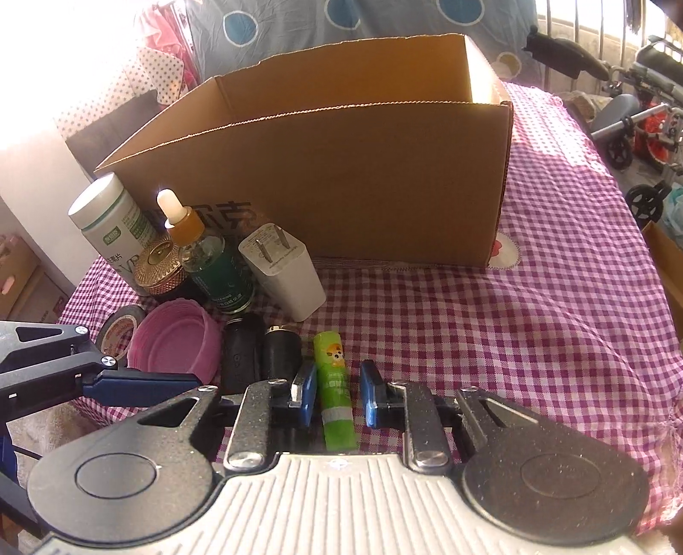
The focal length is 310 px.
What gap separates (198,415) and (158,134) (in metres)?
0.293

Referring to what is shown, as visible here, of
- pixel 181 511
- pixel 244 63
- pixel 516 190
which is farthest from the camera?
pixel 244 63

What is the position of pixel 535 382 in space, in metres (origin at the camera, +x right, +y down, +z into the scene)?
(0.102, 0.047, 0.138)

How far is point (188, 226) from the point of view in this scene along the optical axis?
0.518ft

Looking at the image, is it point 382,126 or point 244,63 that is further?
point 244,63

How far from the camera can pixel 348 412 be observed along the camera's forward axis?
14.3 centimetres

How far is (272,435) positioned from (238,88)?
1.255ft

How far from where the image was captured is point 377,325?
0.180 metres

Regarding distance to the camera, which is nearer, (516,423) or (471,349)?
(516,423)

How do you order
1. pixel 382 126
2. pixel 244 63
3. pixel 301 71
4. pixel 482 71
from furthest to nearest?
pixel 244 63 → pixel 301 71 → pixel 482 71 → pixel 382 126

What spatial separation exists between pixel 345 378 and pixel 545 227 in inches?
7.01

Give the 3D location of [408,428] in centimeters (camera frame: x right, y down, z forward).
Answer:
(1.7, 3.3, 7.0)

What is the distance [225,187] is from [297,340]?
0.103m

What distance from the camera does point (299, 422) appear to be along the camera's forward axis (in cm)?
9.1

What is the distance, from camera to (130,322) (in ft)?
0.721

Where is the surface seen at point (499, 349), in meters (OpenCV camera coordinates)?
(0.086, 0.031, 0.154)

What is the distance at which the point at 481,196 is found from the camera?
14.4 centimetres

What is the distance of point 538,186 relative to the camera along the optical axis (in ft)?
0.727

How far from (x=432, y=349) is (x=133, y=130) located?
1.264 metres

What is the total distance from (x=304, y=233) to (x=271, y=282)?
0.160 ft

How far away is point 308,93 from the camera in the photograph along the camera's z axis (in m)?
0.302

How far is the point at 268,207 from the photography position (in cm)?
18.9
